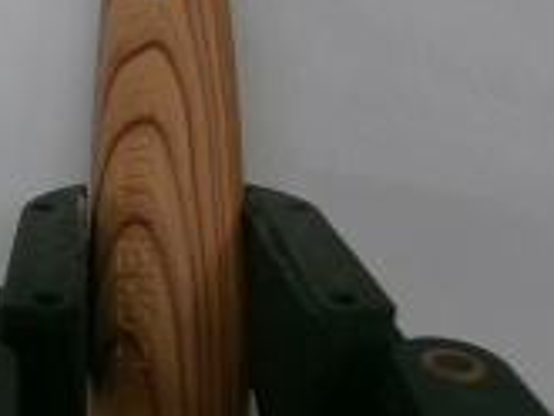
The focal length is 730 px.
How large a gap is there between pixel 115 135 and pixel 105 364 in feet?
0.091

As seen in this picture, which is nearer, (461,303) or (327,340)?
(327,340)

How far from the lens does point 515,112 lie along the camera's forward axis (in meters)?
0.130

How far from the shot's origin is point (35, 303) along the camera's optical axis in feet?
0.221

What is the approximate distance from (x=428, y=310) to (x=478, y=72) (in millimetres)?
40

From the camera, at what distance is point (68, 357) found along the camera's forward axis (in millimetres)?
69

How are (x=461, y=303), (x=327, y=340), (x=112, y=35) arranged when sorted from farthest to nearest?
(x=461, y=303) > (x=112, y=35) > (x=327, y=340)

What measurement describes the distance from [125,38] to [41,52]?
0.102ft

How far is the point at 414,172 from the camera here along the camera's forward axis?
0.409 feet

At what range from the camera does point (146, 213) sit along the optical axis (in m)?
0.086

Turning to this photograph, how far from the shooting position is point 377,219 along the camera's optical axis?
0.401 ft

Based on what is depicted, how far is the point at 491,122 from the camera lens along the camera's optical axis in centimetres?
12.9

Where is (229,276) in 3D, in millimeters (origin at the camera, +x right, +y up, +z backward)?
(-6, -8, -88)

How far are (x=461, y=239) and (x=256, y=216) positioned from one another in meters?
0.046

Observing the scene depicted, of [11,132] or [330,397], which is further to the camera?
[11,132]

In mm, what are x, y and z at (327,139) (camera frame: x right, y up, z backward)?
(7, 11, -123)

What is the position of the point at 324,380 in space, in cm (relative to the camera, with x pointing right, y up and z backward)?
(0.4, -1.7, -7.3)

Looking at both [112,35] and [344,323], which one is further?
[112,35]

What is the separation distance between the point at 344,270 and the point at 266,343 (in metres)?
0.013

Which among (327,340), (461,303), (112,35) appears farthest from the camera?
(461,303)

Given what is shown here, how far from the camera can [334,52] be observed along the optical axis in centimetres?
12.6

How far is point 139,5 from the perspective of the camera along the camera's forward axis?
9.4cm
